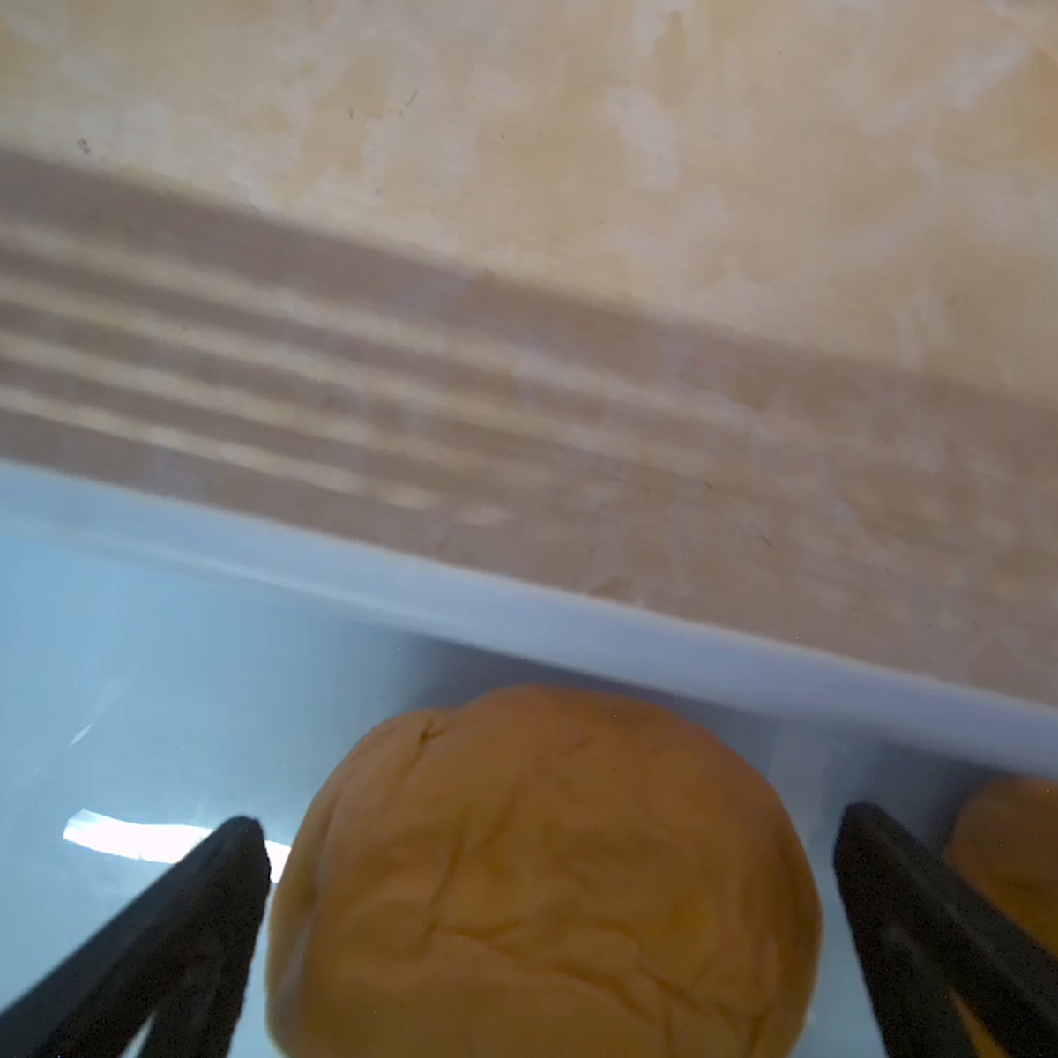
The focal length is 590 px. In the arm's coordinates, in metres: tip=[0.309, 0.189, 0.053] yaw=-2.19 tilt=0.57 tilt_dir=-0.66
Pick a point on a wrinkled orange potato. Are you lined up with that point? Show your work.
Wrinkled orange potato: at (544, 917)
Spot straight below the gripper: (557, 847)
Gap right in the image ≈ -0.001 m
Gap up in the image ≈ -0.003 m
Image right, in the arm's axes = (cos(yaw), sin(yaw)) = (cos(-2.19), sin(-2.19)) = (-0.580, -0.814)
Image up, in the arm's axes = (-sin(yaw), cos(yaw)) = (0.814, -0.580)
Move = gap right × image right + gap up × image up = -0.001 × (-0.580, -0.814) + (-0.003) × (0.814, -0.580) = (-0.002, 0.003) m
New position = tip + move = (0.309, 0.189) + (-0.002, 0.003) = (0.307, 0.192) m
Length of the move = √((-0.002)² + 0.003²) = 0.004 m
Lined up (within 0.02 m)? 0.004 < 0.02, so yes
